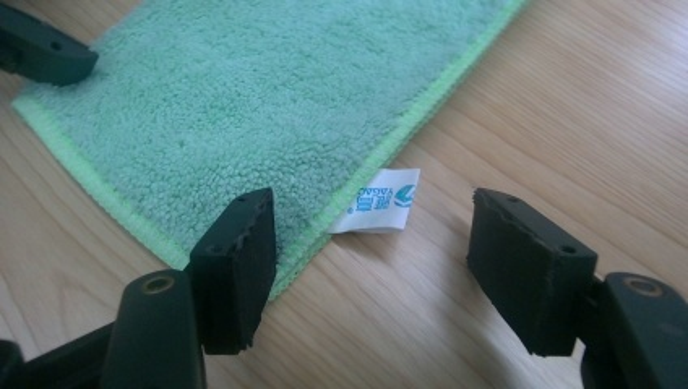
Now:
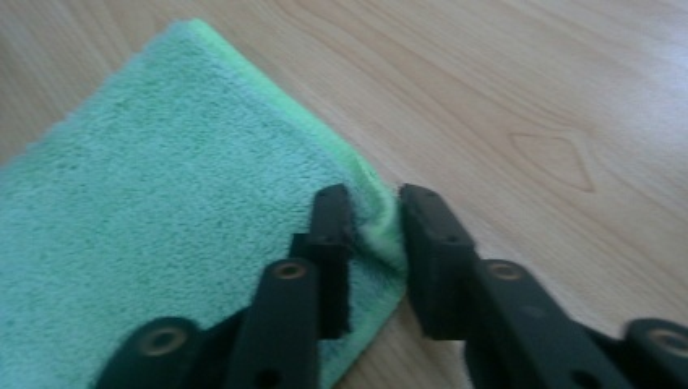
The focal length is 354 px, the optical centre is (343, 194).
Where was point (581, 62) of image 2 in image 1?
out of view
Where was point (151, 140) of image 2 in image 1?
out of view
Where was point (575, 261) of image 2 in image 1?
out of view
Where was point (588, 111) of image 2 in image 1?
out of view
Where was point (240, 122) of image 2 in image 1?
out of view
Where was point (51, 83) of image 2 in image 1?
out of view
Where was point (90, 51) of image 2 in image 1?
out of view
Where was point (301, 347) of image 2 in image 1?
on the gripper
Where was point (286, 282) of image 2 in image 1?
on the gripper
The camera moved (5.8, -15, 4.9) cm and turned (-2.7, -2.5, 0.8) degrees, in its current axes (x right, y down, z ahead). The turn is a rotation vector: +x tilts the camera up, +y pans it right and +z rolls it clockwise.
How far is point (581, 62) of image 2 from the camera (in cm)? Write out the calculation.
Match in image 1: out of view, so can't triangulate
Depth ≈ 13.2 cm
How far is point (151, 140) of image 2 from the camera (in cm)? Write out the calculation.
Match in image 1: out of view, so can't triangulate
Depth ≈ 10.6 cm
